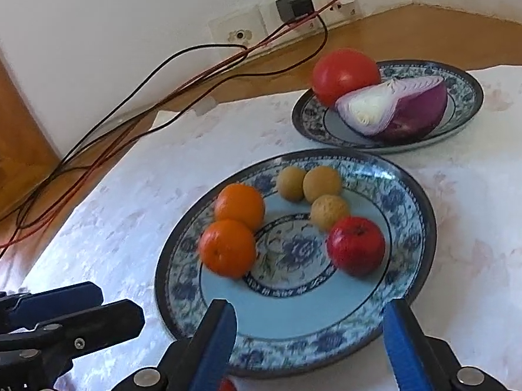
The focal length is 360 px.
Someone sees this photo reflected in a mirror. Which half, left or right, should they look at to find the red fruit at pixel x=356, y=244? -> left
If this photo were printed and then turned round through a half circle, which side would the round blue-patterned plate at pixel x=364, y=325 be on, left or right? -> left
